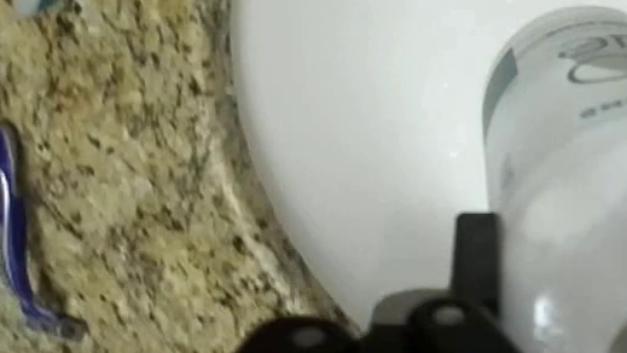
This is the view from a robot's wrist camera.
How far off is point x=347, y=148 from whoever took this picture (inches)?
Its depth is about 14.9 in.
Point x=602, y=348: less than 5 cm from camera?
no
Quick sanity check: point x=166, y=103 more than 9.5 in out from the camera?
yes
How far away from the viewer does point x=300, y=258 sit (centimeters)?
Maybe 42.4 cm.
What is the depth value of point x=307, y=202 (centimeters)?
Approximately 40.3 cm.
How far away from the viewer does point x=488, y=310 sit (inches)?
Roughly 5.1 in.
